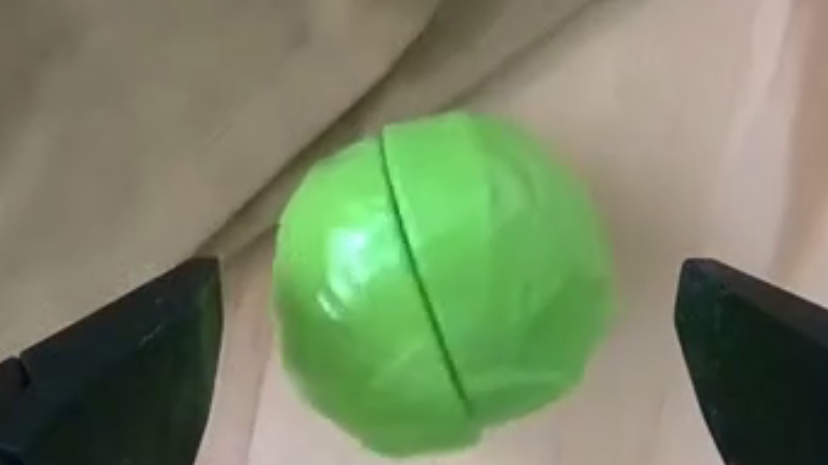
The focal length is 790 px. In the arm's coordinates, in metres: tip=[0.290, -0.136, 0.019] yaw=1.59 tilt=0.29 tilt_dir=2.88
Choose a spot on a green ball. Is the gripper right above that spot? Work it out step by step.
Green ball: at (442, 283)
Spot straight below the gripper: (467, 299)
Error right in the picture ≈ -0.005 m
Error up in the picture ≈ 0.004 m
Picture right, in the arm's axes = (cos(yaw), sin(yaw)) = (cos(1.59), sin(1.59)) = (-0.019, 1.000)
Picture up, in the arm's axes = (-sin(yaw), cos(yaw)) = (-1.000, -0.019)
Move = error right * picture right + error up * picture up = -0.005 * (-0.019, 1.000) + 0.004 * (-1.000, -0.019) = (-0.004, -0.005) m
New position = tip + move = (0.290, -0.136) + (-0.004, -0.005) = (0.286, -0.141) m
Length of the move = sqrt((-0.004)^2 + (-0.005)^2) = 0.006 m
Lined up (within 0.02 m)? 0.006 < 0.02, so yes
